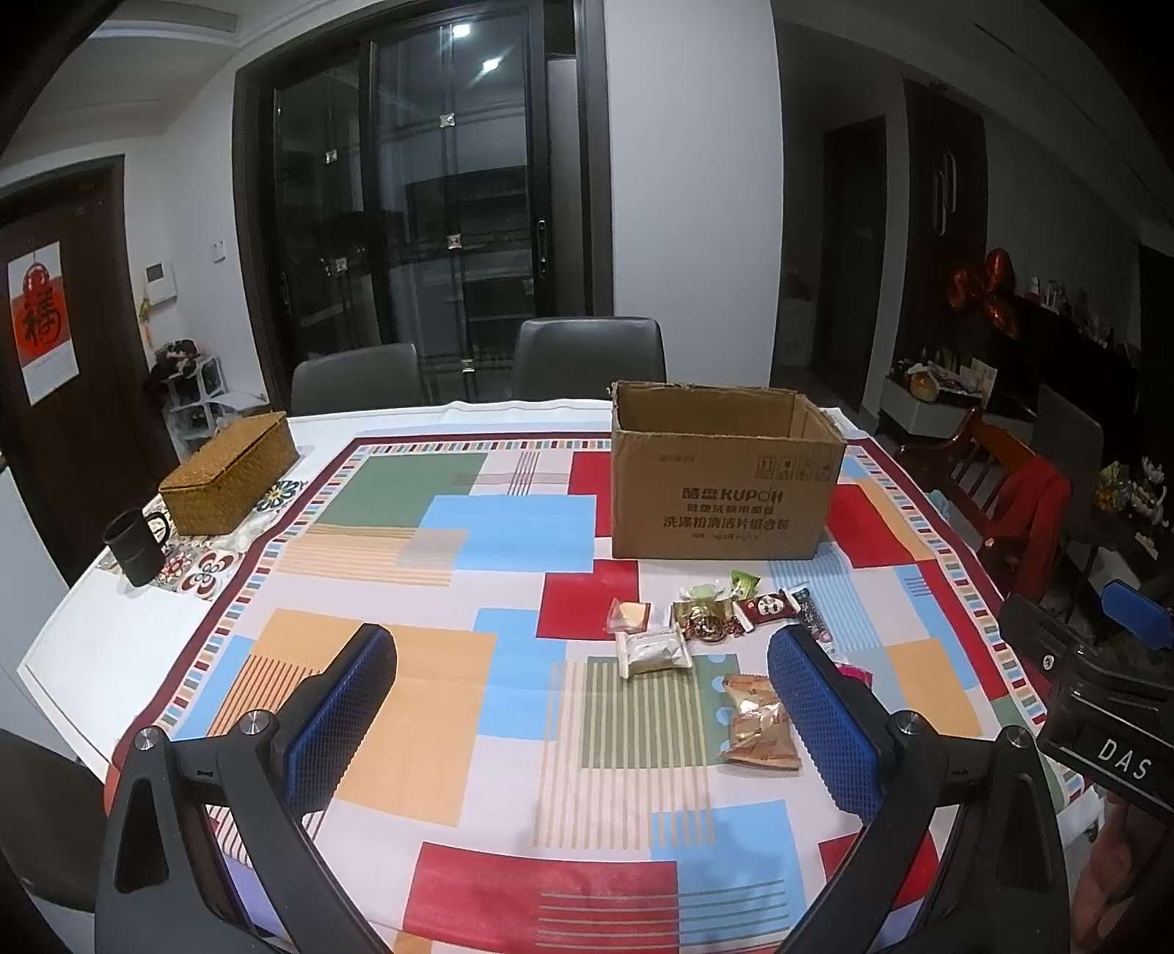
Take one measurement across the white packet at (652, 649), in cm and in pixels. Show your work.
Actual size ~ 5.7 cm
Edges: (617, 656), (686, 644)
Size in pixels = sqrt((686 - 617)**2 + (656 - 644)**2) = 70 px
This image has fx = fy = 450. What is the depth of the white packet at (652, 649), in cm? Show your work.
Distance from the camera = focal length * actual size / size in pixels = 450 * 5.7 / 70 = 36.6 cm
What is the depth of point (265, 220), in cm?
131.6
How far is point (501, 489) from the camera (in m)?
0.606
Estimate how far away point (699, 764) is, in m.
0.283
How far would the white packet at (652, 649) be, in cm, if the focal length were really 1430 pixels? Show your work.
Distance from the camera = focal length * actual size / size in pixels = 1430 * 5.7 / 70 = 116.4 cm
